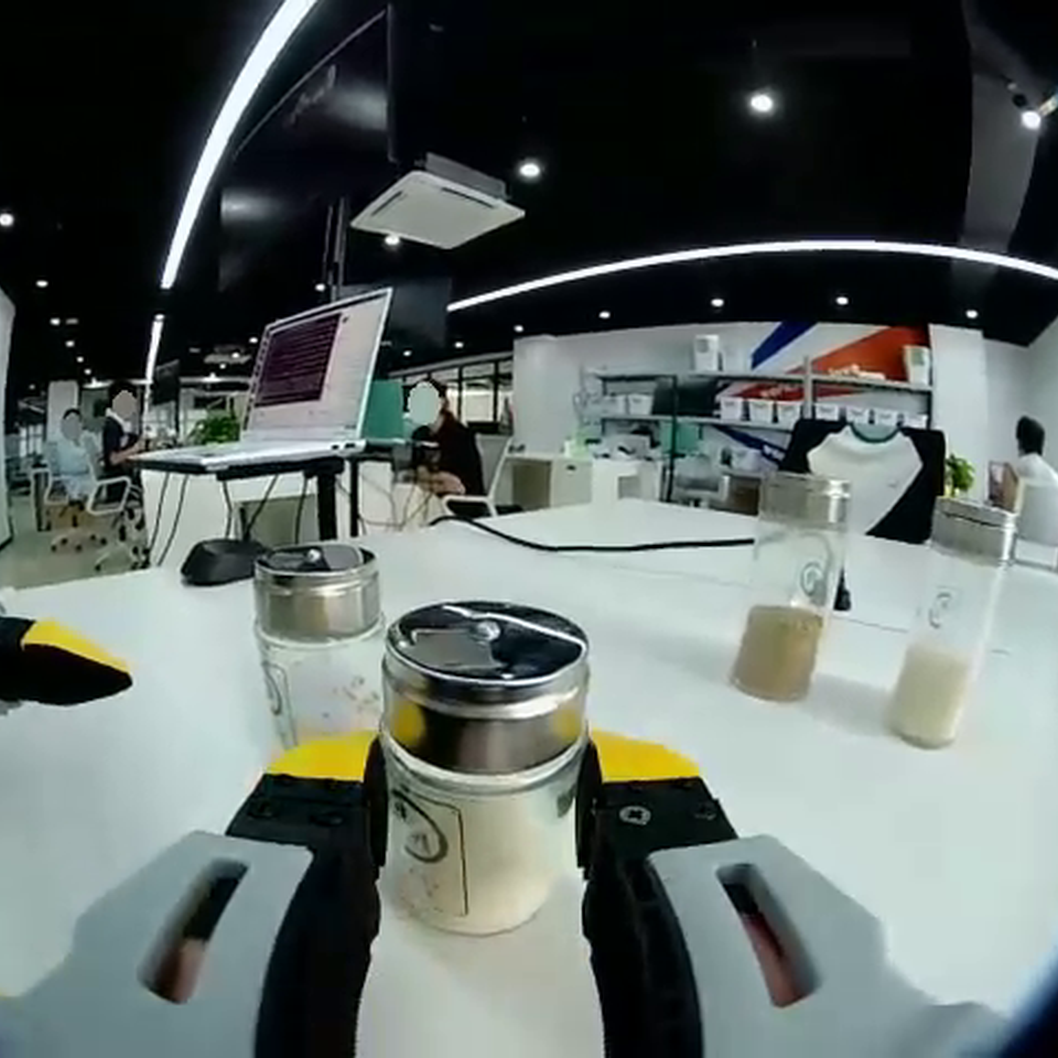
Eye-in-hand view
If the shiny metal shaker lid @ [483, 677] stays put, which way does the monitor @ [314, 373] go to reach it, right or left?
a: right b: left
=> a
Robot gripper fingers open to 2 centimeters: is the shiny metal shaker lid narrow enough to fit between them?
a: Yes b: No
=> b
Compared with the seasoning bottle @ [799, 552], is the monitor down or up in the picture?
a: up b: down
=> a
When the monitor is the comparison point, does the seasoning bottle sit closer to the camera or farther from it?
a: farther b: closer
=> b
With the shiny metal shaker lid as the goal, is the required motion of the seasoning bottle to the left or to the right in the image?
a: left b: right
=> a
Please state whether the shiny metal shaker lid is down or up from the monitor in the image frame.
a: down b: up
=> a
Which is it for the monitor to reach the shiny metal shaker lid: farther from the camera, or closer to it?
a: farther b: closer
=> b
